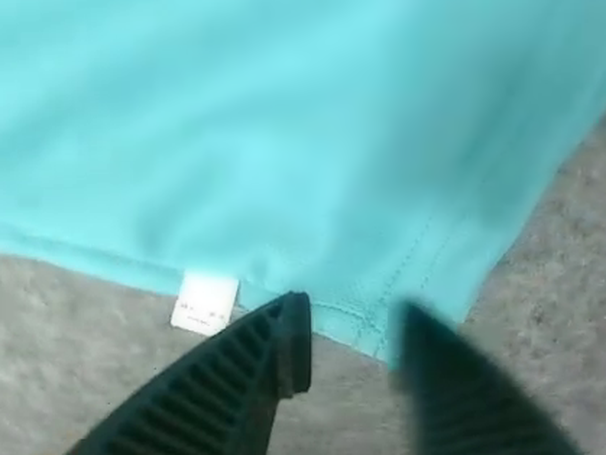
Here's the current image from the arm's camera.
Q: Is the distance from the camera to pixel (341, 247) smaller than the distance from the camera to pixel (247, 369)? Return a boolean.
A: false
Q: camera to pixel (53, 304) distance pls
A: ~20.7 cm
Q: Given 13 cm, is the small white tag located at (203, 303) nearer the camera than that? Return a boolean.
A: false
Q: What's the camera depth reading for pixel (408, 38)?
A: ~16.0 cm
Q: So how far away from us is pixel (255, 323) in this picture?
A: ~12.2 cm
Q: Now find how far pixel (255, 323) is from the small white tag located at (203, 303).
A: ~8.2 cm
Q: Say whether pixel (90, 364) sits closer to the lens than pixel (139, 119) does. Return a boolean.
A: false
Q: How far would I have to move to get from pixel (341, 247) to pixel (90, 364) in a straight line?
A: ~9.3 cm
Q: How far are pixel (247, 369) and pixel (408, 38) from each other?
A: ~9.3 cm
